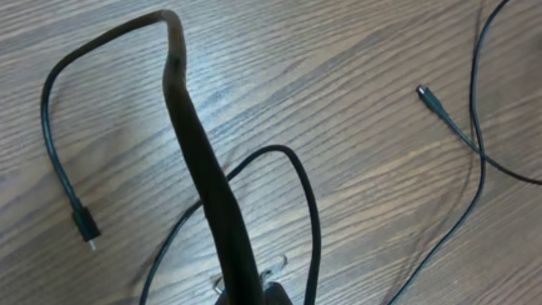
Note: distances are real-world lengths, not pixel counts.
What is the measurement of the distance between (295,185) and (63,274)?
0.202 m

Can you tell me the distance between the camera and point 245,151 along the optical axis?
35.0cm

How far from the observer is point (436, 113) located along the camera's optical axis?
40.3 centimetres

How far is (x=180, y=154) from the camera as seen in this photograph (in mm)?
334

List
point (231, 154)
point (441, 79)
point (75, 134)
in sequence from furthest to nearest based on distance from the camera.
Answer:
point (441, 79), point (231, 154), point (75, 134)

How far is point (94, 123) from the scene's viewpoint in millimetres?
316

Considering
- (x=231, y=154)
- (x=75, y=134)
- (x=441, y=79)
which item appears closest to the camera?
(x=75, y=134)

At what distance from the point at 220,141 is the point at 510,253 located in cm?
33.0

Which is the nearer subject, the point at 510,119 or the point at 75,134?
the point at 75,134

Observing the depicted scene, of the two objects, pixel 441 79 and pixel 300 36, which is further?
pixel 441 79

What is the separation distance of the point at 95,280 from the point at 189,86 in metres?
0.173

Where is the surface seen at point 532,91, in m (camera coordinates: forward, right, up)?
(0.436, 0.279, 0.064)

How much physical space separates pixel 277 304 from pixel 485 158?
406 millimetres

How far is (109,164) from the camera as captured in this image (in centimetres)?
31.9

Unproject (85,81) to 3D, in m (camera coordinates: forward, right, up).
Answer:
(0.314, -0.145, 0.055)

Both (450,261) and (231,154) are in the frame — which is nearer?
(231,154)

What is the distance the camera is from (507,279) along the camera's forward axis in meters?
0.431

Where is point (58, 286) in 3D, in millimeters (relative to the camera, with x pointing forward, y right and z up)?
(310, -166, -105)

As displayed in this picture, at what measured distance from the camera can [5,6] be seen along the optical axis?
29.8 cm

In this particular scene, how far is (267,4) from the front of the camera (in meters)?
0.354

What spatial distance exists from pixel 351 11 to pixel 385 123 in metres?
0.108

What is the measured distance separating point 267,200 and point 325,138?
77mm

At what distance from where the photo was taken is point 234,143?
1.139ft
